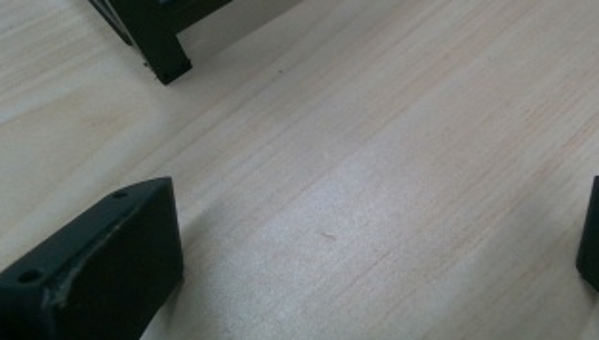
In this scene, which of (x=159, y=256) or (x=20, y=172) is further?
(x=20, y=172)

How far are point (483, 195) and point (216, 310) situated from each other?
0.08 metres

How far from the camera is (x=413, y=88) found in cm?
13.8

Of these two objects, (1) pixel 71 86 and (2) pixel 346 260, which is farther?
(1) pixel 71 86

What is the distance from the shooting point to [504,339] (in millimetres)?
102

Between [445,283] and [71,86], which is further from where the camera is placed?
[71,86]

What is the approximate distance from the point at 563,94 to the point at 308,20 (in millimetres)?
95

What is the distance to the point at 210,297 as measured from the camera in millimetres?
114

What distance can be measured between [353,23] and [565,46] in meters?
0.08

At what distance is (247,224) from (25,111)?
8.8 centimetres

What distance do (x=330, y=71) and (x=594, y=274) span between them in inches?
3.86

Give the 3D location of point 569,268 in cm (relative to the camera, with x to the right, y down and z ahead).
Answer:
(7.5, 2.7, 10.8)

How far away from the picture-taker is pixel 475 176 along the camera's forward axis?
12.2 cm

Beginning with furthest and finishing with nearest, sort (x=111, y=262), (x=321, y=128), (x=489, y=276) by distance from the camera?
(x=321, y=128), (x=489, y=276), (x=111, y=262)

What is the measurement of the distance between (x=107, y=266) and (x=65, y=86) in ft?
0.35

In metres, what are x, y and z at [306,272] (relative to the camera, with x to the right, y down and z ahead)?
(0.002, 0.028, 0.114)

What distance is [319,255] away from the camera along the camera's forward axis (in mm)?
116

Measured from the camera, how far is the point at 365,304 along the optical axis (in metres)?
0.11

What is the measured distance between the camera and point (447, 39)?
14.7 cm

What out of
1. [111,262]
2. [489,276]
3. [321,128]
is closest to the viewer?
[111,262]

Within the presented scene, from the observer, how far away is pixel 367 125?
0.13m

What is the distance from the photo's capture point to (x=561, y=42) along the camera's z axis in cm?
14.2

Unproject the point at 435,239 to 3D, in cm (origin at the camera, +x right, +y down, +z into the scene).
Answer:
(3.9, 2.0, 11.5)
